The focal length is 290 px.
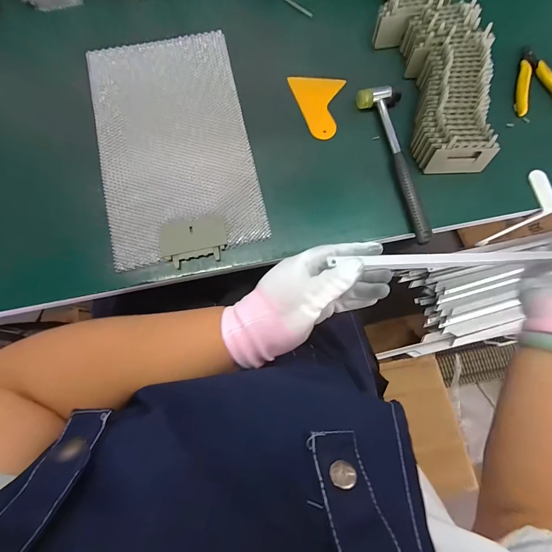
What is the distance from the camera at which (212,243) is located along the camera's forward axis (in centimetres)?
38.1

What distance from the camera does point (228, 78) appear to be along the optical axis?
0.43 m

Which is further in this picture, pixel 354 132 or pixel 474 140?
pixel 354 132

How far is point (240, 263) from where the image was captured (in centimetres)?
38.8

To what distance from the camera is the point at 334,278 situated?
0.796 feet

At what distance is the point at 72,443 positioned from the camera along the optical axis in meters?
0.17

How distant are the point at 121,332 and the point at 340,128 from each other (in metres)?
0.39

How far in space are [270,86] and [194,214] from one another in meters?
0.23

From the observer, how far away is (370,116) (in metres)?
0.43

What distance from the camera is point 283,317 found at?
0.24 metres

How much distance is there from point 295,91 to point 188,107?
0.16 m

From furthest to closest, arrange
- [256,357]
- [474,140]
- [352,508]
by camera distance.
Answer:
[474,140], [256,357], [352,508]

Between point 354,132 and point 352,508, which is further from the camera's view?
point 354,132

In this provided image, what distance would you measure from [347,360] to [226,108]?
1.329 ft

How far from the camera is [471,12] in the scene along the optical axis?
0.41 m

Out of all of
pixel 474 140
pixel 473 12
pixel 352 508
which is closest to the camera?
pixel 352 508

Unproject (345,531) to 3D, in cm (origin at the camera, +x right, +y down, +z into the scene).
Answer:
(3.4, 12.4, 14.2)

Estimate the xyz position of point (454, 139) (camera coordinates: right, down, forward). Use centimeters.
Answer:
(22.6, -17.4, 37.1)

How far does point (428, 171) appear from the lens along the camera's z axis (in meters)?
0.41

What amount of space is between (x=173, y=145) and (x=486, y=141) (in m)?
0.42

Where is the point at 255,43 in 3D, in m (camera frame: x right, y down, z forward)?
(-0.032, -0.353, 0.444)

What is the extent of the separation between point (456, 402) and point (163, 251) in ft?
2.03

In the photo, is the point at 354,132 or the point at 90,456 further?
the point at 354,132
